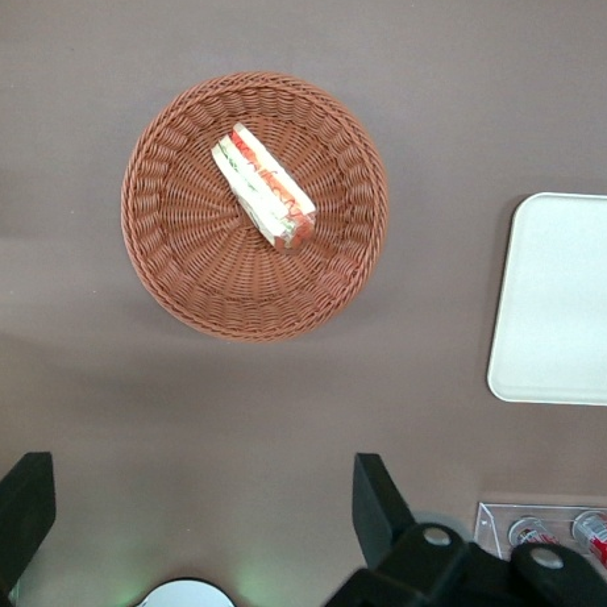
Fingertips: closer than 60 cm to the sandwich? yes
